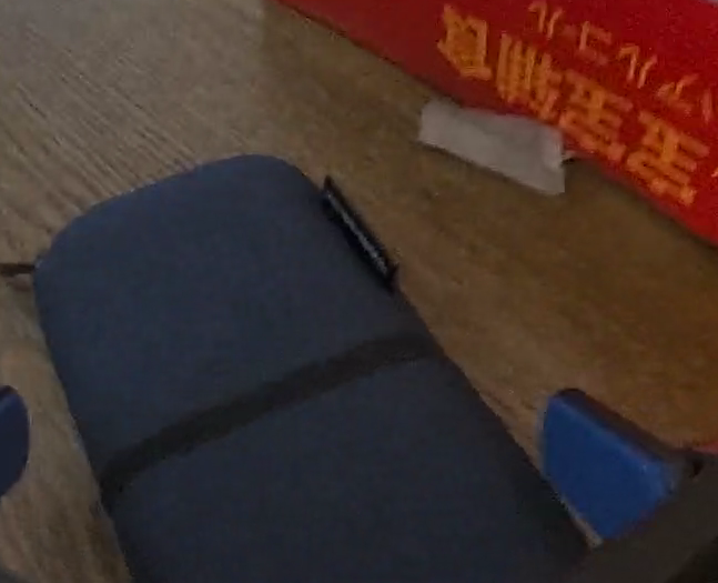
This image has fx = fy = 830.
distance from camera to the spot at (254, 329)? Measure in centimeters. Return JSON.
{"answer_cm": 15.6}
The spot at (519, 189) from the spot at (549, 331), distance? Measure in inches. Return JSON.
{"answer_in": 1.8}
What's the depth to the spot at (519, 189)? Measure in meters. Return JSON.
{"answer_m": 0.220}
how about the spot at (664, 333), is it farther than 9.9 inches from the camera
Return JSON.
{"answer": false}
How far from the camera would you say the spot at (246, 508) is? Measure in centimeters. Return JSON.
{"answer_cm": 13.2}
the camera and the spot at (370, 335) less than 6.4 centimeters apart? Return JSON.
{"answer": false}
